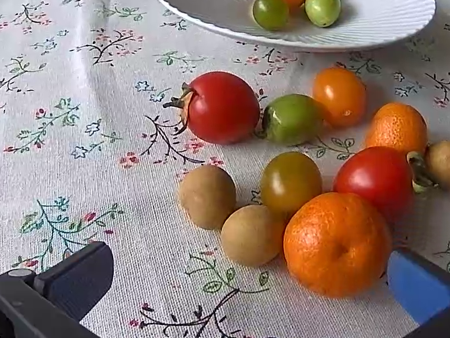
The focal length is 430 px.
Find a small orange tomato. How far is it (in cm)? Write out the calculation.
Pixel: (338, 91)
Edge pixels: (325, 69), (357, 123)
Size in pixels = √((357 - 325)² + (123 - 69)²) = 63 px
Real size ≈ 3.5 cm
Depth = focal length · real size / size in pixels = 430 · 3.5 / 63 = 23.9 cm
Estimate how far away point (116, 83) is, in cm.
26.0
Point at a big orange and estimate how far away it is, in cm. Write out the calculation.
Pixel: (338, 240)
Edge pixels: (300, 282), (375, 208)
Size in pixels = √((375 - 300)² + (282 - 208)²) = 105 px
Real size ≈ 4.0 cm
Depth = focal length · real size / size in pixels = 430 · 4.0 / 105 = 16.4 cm
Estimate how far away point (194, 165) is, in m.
0.218
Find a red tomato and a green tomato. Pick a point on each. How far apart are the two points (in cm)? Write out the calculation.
Red tomato: pixel (377, 174), depth ≈ 17.8 cm
Green tomato: pixel (291, 117), depth ≈ 21.7 cm
Difference in the image plane ≈ 4.3 cm
Depth difference = 21.7 - 17.8 = 3.9 cm
Total distance = √(difference in the image plane² + depth difference²) = √(4.3² + 3.9²) = 5.8 cm
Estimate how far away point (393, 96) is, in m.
0.262
